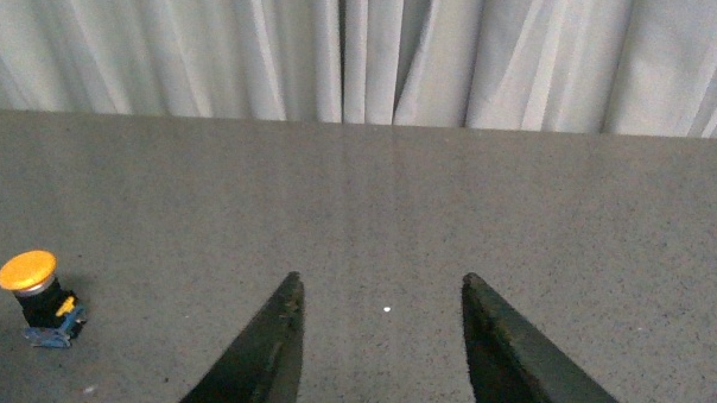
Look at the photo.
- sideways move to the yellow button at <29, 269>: Left 24 centimeters.
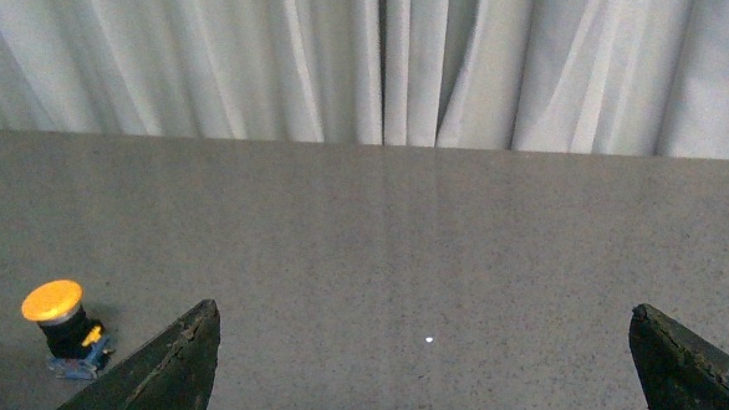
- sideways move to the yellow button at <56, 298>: Left 24 centimeters.
